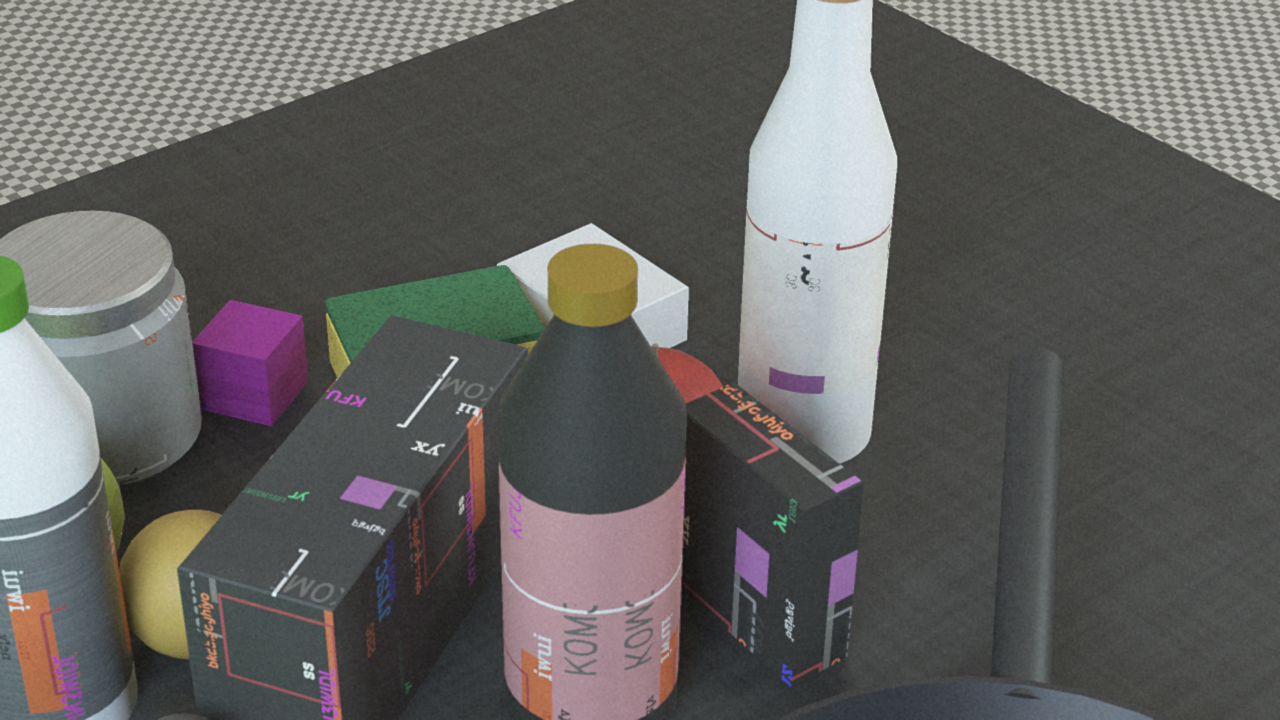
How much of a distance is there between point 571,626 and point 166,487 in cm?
24.2

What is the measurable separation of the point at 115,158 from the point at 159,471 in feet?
5.778

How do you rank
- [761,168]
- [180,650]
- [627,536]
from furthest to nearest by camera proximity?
1. [761,168]
2. [180,650]
3. [627,536]

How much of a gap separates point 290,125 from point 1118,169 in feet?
1.450

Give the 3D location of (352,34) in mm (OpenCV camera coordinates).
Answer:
(-377, -427, 2886)

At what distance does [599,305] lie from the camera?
71.5 centimetres

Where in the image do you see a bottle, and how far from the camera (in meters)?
(591,505), 0.741 meters

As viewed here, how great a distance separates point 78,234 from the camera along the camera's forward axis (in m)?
0.920

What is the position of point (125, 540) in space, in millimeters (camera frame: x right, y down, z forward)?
(-212, 74, 906)

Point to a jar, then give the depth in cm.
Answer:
(115, 331), 89.0 cm

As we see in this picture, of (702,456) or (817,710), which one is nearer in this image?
(817,710)

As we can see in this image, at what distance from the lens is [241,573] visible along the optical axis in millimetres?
756

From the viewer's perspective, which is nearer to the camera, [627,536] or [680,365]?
[627,536]

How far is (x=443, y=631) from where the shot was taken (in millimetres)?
850

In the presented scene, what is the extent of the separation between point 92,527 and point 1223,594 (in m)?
0.445

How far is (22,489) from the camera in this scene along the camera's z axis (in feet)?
2.411

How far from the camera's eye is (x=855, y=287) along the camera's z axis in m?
0.901

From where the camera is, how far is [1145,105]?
2.765 metres

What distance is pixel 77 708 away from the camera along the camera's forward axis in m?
0.797
